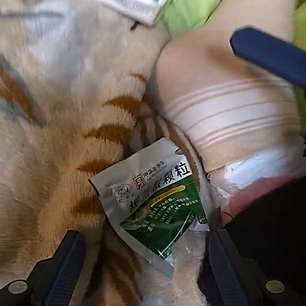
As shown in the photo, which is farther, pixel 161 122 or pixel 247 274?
pixel 161 122

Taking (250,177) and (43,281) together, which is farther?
(250,177)

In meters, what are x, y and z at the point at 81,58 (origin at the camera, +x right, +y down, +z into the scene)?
(-0.042, -0.056, 0.145)

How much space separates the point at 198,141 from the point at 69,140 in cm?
8.7

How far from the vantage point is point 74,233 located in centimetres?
10.4

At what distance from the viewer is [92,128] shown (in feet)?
0.454

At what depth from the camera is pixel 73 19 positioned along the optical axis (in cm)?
14.0

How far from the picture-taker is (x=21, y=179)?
11.6 cm

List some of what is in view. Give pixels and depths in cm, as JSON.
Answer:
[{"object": "sachet", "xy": [154, 203], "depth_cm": 14.7}, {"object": "pale striped sock", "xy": [227, 100], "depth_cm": 16.0}]

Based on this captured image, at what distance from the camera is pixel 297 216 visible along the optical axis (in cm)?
13.8

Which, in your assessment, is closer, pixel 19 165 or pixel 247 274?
pixel 247 274

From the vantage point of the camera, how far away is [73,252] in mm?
97

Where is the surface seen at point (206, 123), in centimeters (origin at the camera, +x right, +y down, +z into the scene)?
(3.4, -1.9, 16.8)

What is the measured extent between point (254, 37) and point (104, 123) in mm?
88

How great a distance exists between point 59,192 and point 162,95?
9.2 cm

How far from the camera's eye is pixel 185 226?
15.5 centimetres

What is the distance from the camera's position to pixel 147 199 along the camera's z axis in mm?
145

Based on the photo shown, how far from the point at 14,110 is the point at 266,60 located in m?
0.122
